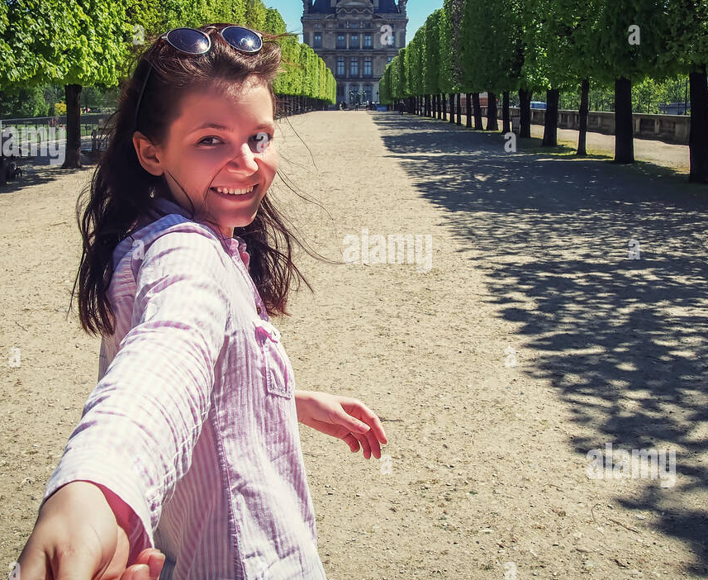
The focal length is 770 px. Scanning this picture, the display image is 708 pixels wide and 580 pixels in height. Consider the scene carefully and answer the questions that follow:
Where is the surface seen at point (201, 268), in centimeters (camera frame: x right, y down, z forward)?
(-26, -4, 132)

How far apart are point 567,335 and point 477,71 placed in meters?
32.7

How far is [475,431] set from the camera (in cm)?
491

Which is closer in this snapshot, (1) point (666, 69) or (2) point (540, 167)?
(1) point (666, 69)

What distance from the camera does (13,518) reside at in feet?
13.2

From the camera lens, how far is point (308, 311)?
308 inches

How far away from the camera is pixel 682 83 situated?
198ft

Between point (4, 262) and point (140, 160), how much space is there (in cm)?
977

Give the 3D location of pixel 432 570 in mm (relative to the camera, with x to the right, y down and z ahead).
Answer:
(353, 1254, 3446)

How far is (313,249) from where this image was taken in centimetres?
1052

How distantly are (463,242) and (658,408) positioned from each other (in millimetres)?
6359

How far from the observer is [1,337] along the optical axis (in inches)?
281

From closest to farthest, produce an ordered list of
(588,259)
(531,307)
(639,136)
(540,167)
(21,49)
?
(531,307) → (588,259) → (21,49) → (540,167) → (639,136)

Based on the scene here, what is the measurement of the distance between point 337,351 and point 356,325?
0.82m

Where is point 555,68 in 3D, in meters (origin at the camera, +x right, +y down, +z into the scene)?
(6.32, -6.92, 23.95)

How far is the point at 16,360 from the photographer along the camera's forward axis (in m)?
6.48

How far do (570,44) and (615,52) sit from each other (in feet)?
14.3

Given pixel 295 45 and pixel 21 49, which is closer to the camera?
pixel 21 49

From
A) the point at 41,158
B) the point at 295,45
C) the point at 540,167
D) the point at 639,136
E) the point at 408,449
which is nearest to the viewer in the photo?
the point at 408,449

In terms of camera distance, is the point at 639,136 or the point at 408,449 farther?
the point at 639,136

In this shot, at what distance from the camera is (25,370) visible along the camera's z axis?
6.24 meters

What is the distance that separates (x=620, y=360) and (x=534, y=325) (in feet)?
3.78

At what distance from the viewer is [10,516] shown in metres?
4.05
